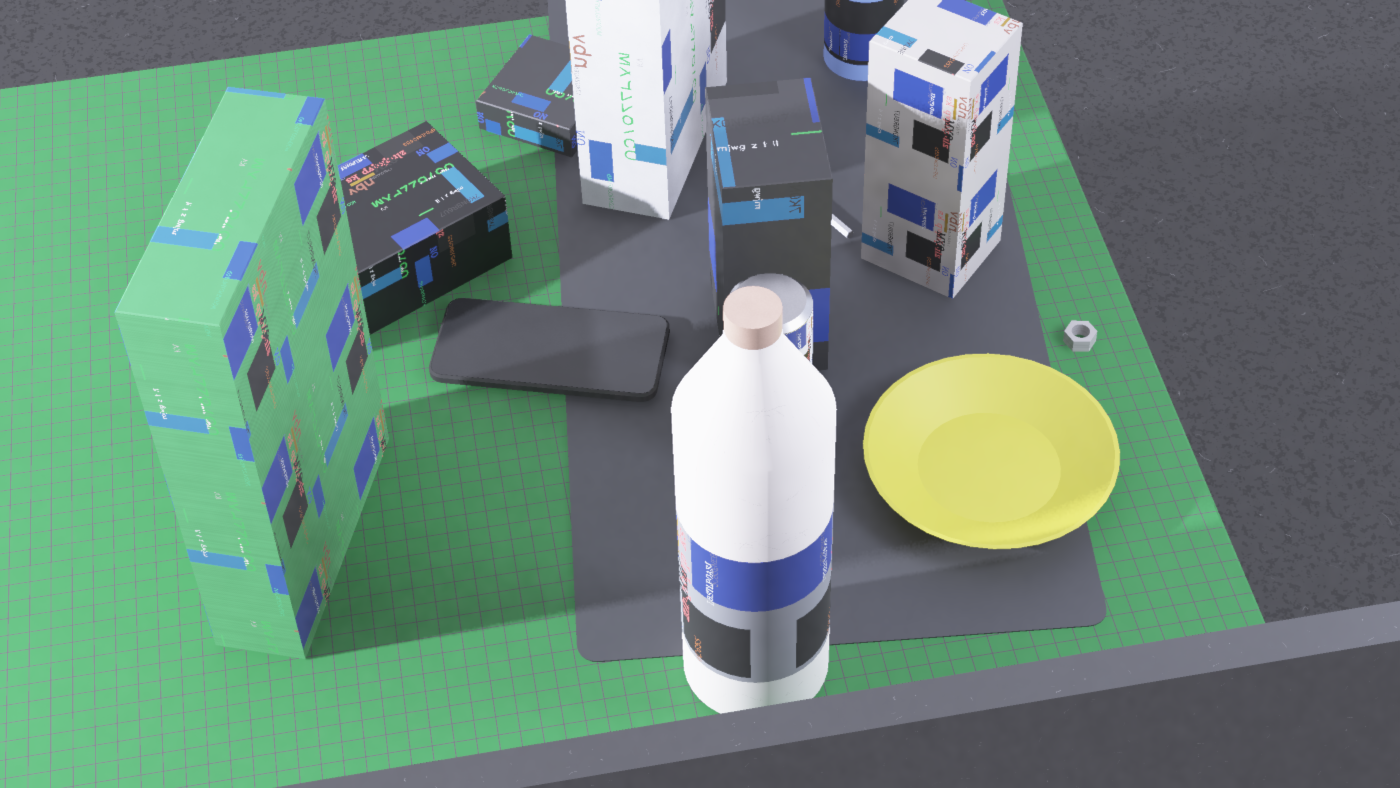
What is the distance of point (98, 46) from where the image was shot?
109.62 inches

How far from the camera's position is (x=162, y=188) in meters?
1.719

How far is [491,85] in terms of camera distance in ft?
5.712

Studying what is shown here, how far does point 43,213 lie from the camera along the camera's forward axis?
170.4 centimetres

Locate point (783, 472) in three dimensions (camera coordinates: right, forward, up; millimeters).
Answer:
(44, 1229, -41)

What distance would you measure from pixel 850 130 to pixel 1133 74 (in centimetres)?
105.6

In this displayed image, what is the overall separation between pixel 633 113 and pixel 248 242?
426 millimetres

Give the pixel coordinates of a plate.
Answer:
[991,451]

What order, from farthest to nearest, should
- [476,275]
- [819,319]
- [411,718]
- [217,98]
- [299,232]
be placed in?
1. [217,98]
2. [476,275]
3. [819,319]
4. [411,718]
5. [299,232]

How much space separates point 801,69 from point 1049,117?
0.630ft

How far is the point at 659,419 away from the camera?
5.111 feet

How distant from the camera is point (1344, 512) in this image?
2277mm

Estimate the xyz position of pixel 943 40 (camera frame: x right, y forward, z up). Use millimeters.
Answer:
(156, 1502, 226)

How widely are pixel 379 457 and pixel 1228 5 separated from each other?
1.587 metres

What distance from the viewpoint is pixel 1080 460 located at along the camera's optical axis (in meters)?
1.513

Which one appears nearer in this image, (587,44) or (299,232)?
(299,232)

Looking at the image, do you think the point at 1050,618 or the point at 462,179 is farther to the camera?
the point at 462,179

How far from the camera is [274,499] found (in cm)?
133.7
